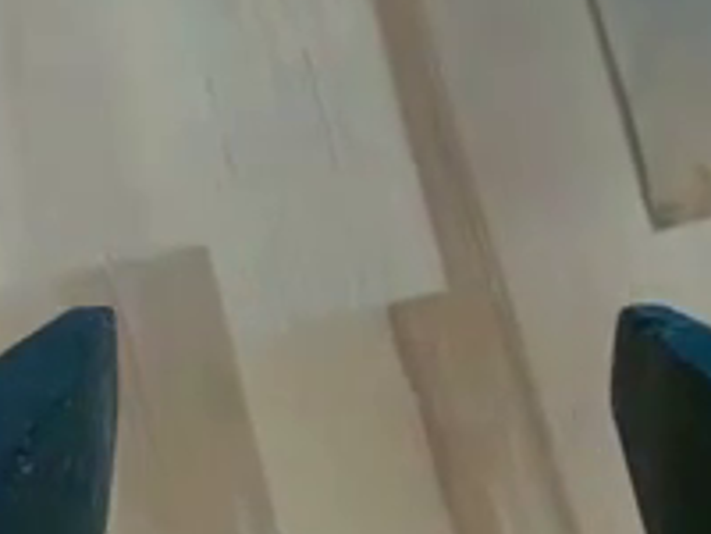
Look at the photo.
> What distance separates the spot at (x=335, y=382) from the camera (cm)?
Looking through the camera, the spot at (x=335, y=382) is about 22.4 cm away.
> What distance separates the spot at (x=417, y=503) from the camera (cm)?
Looking through the camera, the spot at (x=417, y=503) is about 22.6 cm away.
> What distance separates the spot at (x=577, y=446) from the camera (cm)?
Looking through the camera, the spot at (x=577, y=446) is about 23.3 cm away.
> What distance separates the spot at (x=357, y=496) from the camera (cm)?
Looking through the camera, the spot at (x=357, y=496) is about 22.4 cm away.
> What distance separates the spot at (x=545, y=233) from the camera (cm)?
Looking through the camera, the spot at (x=545, y=233) is about 23.4 cm away.
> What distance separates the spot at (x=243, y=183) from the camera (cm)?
Looking through the camera, the spot at (x=243, y=183) is about 22.3 cm away.
